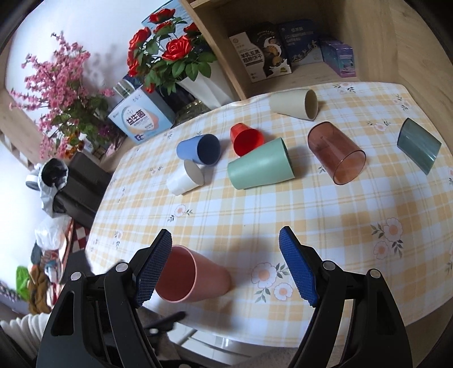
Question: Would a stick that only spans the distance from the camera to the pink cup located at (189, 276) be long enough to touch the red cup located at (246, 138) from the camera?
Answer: No

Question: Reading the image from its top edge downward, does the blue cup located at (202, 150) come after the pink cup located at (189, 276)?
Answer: No

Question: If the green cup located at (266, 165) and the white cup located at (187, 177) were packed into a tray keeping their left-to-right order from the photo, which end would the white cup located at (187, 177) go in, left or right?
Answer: Left

